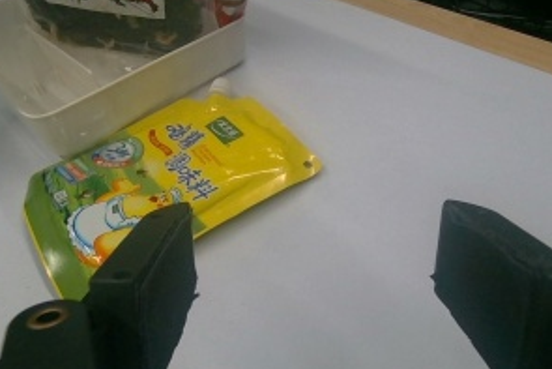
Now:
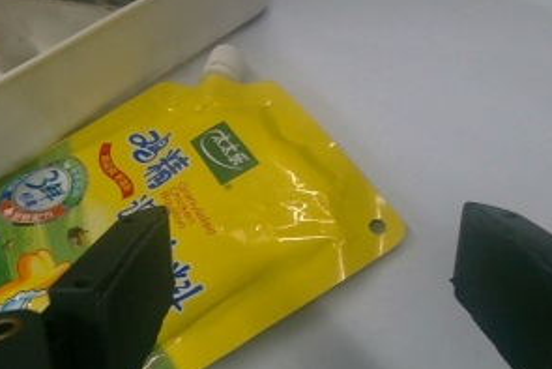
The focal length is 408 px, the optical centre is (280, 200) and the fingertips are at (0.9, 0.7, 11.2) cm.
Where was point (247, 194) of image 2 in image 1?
[239, 148]
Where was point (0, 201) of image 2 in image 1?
[93, 158]
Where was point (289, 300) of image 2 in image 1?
[262, 194]
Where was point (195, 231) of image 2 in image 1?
[212, 164]
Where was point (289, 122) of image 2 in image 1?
[260, 117]
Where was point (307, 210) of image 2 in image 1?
[271, 155]
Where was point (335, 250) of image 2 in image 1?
[285, 173]
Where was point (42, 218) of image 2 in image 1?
[120, 165]
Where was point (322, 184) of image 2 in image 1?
[278, 144]
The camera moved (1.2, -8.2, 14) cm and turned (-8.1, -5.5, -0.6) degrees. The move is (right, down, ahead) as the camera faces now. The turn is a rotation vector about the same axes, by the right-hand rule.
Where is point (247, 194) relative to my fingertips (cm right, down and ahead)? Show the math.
Same point in image 1: (239, 148)
Lens distortion: small
With the camera's turn undone = (239, 148) rotated by (8.1, 5.5, 0.6) degrees = (279, 88)
Disparity in y = 88 − 194 = -106 px
Pixels from centre = 88 − 200 = -112 px
Depth = (focal length × move down − pixels from centre × move ahead) ÷ disparity = (408 × (-8.2) − (-112) × 14) ÷ (-106) = (-3345.6 − (-1568)) ÷ (-106) = -1777.6 ÷ (-106) = 16.8 cm
Right of the camera = (x − centre x) × depth ÷ focal length = (247 − 280) × 16.8 ÷ 408 = -1.4 cm
Down from the camera = (y − centre y) × depth ÷ focal length = (194 − 200) × 16.8 ÷ 408 = -0.2 cm
Offset = (right, down, depth) − fingertips = (-1.4, -0.2, 16.8) − (0.9, 0.7, 11.2) = (-2.3, -0.9, 5.6) cm
If I closed now, would that point be between the fingertips? no
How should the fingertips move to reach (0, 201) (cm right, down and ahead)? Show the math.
Same point in image 1: (93, 158)
Lens distortion: small
With the camera's turn undone = (93, 158) rotated by (8.1, 5.5, 0.6) degrees = (135, 99)
Disparity in x = 135 − 0 = 135 px
Pixels from centre = 135 − 280 = -145 px
Depth = (focal length × move right − pixels from centre × move ahead) ÷ disparity = (408 × 1.2 − (-145) × 14) ÷ 135 = (489.6 − (-2030)) ÷ 135 = 2519.6 ÷ 135 = 18.7 cm
Right of the camera = (x − centre x) × depth ÷ focal length = (0 − 280) × 18.7 ÷ 408 = -12.8 cm
Down from the camera = (y − centre y) × depth ÷ focal length = (201 − 200) × 18.7 ÷ 408 = 0.0 cm
Offset = (right, down, depth) − fingertips = (-12.8, 0.0, 18.7) − (0.9, 0.7, 11.2) = (-13.7, -0.7, 7.5) cm
If I closed now, would that point be between the fingertips? no
